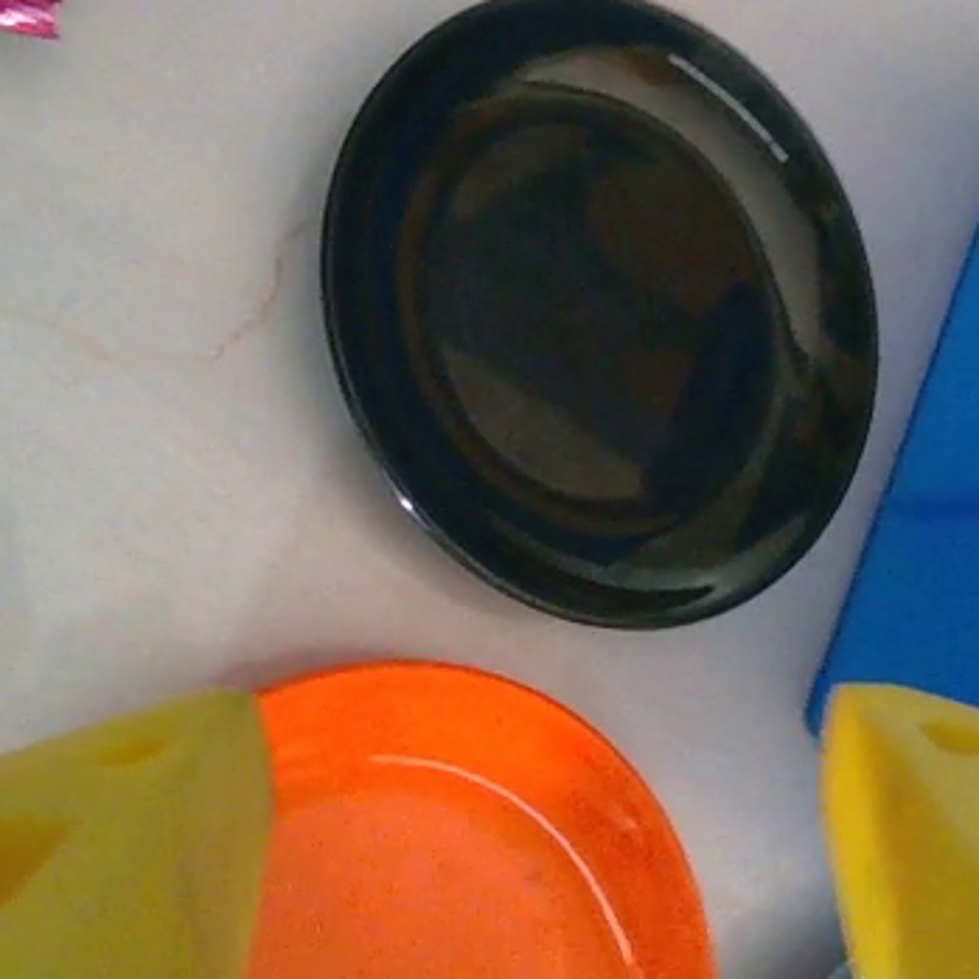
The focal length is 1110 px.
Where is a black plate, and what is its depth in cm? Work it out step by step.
Position in the image: (601, 293)
Endpoints: (441, 28), (761, 588)
Size in pixels = √((761 - 441)² + (588 - 28)²) = 645 px
True size ≈ 14.6 cm
Distance = focal length × true size / size in pixels = 1110 × 14.6 / 645 = 25.1 cm
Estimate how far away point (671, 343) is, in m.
0.269
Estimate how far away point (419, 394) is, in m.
0.232
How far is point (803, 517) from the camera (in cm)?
26.5
